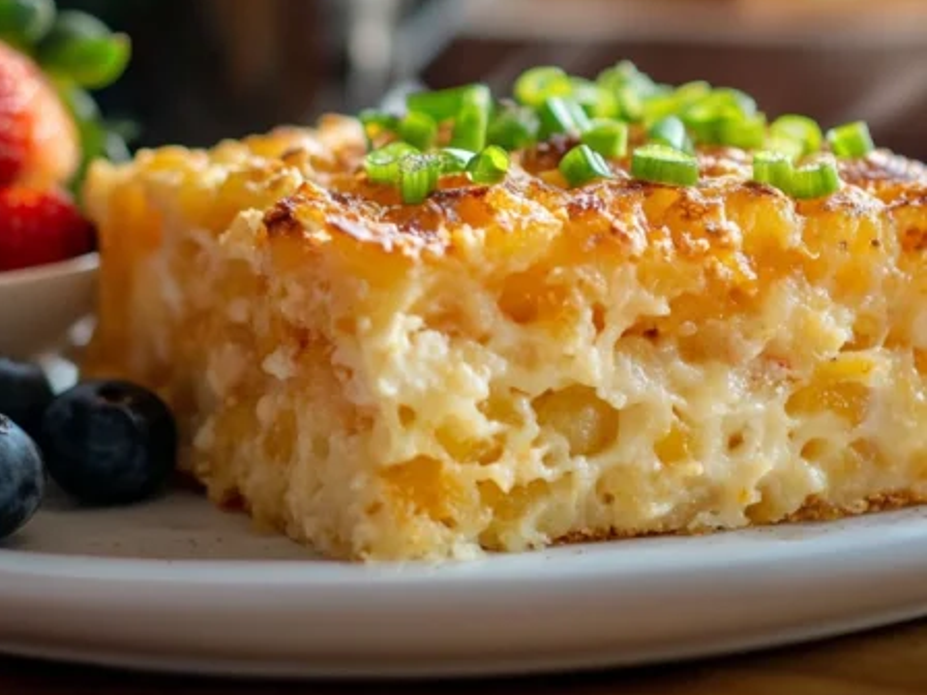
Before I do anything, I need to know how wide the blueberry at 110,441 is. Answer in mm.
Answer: 16 millimeters
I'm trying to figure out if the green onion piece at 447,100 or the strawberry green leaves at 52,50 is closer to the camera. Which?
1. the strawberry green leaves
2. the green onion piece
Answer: 2.
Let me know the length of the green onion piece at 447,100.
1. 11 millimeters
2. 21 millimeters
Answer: 1.
